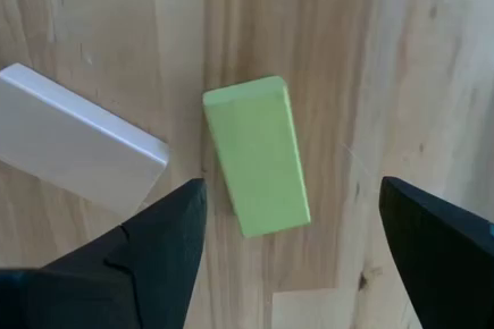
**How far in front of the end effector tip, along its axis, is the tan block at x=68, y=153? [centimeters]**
~2.7 cm

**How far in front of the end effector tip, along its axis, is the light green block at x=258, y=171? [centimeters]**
~2.8 cm

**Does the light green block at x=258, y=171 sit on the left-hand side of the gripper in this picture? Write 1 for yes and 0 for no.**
1

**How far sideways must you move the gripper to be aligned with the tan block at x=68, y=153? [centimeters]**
left 8.2 cm

